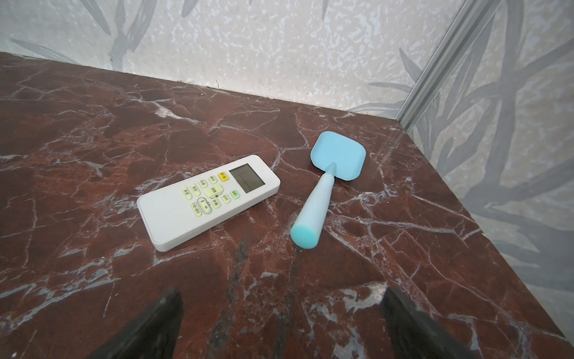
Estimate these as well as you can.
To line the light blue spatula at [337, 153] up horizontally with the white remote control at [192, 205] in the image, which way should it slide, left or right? left
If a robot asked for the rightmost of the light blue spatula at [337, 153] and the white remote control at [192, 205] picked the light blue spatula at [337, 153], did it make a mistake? no
